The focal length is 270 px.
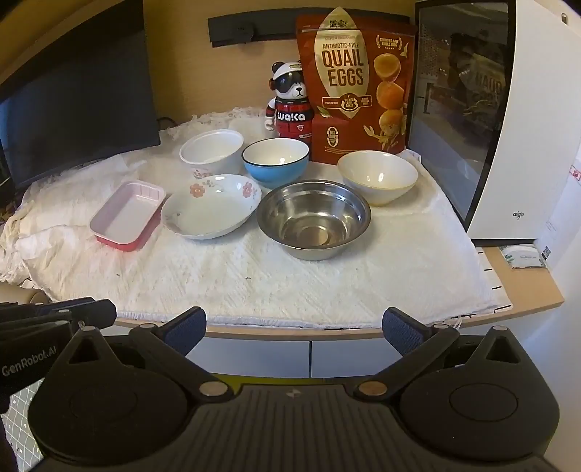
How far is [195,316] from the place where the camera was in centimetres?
11.4

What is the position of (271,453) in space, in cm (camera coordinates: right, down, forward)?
(-0.3, 3.7, 3.7)

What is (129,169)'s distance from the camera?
22.35 inches

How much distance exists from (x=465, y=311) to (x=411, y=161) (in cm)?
41.6

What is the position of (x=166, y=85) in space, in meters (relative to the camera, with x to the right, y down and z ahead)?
(-0.353, -0.450, 0.612)

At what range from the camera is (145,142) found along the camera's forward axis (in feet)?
1.92

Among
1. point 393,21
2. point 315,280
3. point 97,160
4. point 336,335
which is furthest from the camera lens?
point 97,160

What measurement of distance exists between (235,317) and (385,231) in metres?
0.28

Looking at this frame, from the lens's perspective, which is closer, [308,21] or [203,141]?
[308,21]

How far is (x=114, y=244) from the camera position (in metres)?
0.42

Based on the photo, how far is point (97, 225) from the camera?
43.1 cm

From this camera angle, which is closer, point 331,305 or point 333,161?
point 331,305

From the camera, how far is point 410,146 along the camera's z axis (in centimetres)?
61.8

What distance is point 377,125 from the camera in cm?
55.3

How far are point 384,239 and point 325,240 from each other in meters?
0.10

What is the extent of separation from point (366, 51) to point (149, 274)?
621mm

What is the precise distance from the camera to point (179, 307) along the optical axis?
13.56 inches

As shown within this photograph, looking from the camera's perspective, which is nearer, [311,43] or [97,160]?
[311,43]

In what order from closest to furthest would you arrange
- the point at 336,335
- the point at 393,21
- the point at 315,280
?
the point at 336,335 < the point at 315,280 < the point at 393,21

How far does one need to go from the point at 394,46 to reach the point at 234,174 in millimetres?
485

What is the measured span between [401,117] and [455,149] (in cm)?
21.5

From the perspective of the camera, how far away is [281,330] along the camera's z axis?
0.32 m

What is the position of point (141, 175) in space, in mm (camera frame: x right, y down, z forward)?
(-362, -165, 564)
